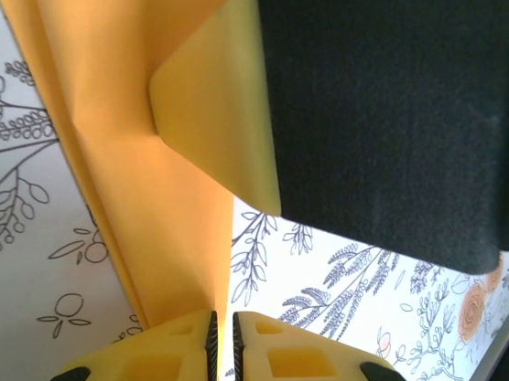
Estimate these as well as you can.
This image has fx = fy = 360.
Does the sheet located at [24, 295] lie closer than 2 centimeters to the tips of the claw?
no
